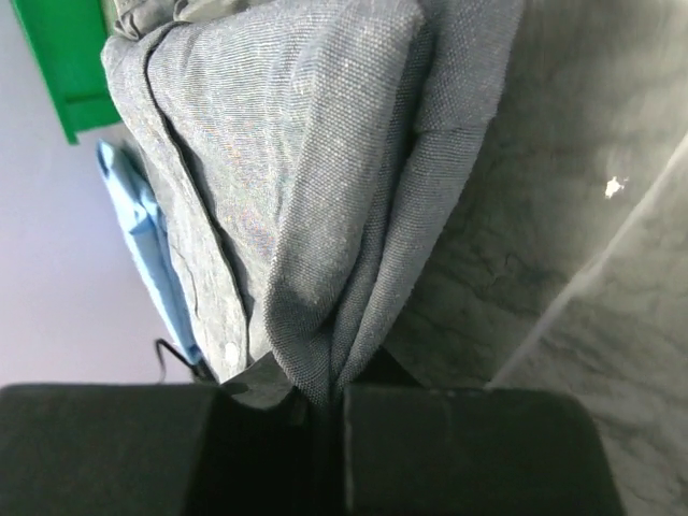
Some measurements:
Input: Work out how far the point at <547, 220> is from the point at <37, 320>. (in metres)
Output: about 0.814 m
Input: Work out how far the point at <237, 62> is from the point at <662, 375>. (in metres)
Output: about 0.106 m
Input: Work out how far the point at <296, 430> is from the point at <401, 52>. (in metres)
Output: about 0.056 m
